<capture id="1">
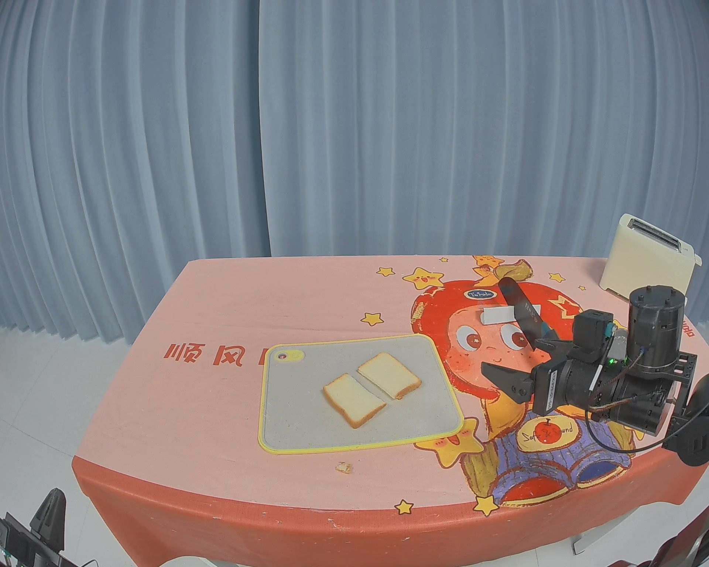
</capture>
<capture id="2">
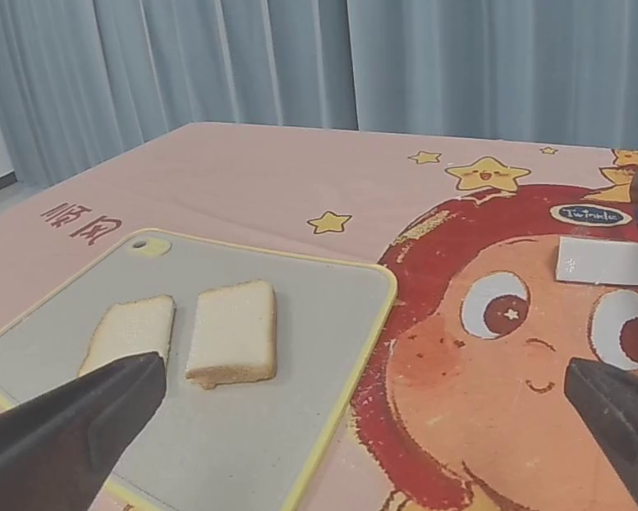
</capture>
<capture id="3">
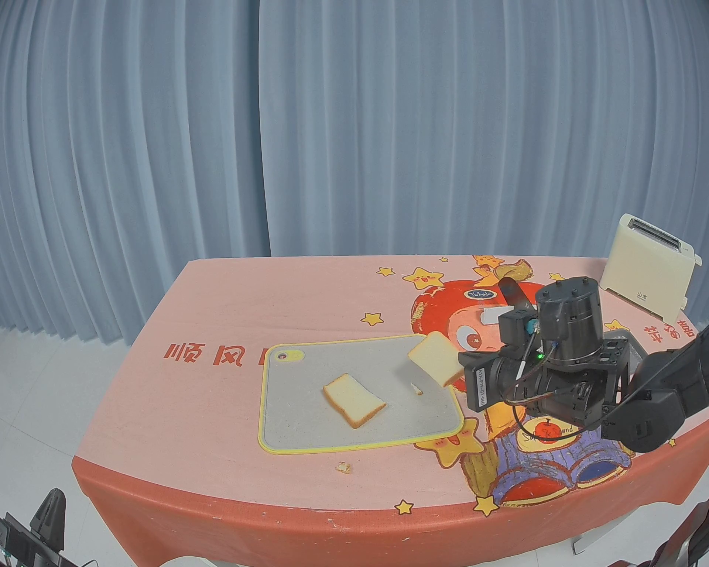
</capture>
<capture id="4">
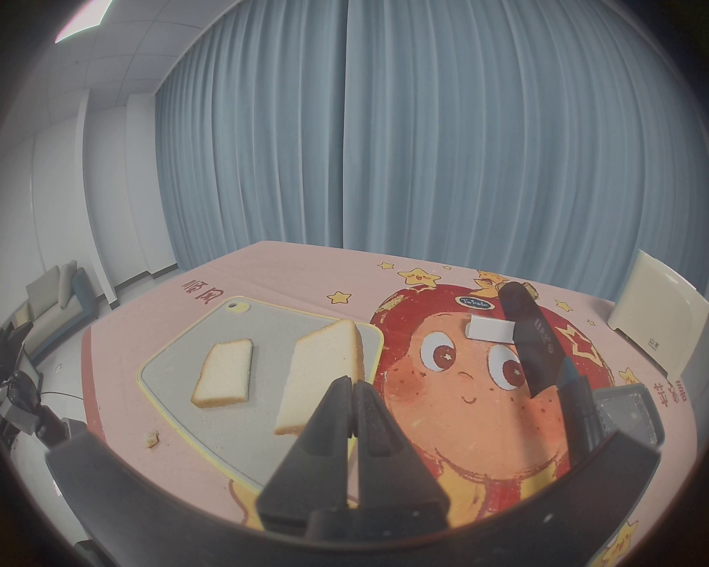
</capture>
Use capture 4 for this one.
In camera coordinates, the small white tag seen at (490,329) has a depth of 20cm.
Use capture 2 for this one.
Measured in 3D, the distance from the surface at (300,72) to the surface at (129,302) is 98cm.
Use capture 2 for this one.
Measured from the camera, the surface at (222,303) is 28cm away.
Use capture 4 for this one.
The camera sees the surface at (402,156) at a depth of 76cm.
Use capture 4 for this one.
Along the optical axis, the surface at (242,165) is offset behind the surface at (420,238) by 22cm.
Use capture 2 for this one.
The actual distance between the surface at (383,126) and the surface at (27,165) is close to 269cm.
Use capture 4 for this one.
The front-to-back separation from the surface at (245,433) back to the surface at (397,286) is 22cm.
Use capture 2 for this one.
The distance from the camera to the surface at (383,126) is 104cm.
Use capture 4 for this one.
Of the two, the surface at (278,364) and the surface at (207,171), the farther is the surface at (207,171).
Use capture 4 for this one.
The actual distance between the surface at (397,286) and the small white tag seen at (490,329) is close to 17cm.
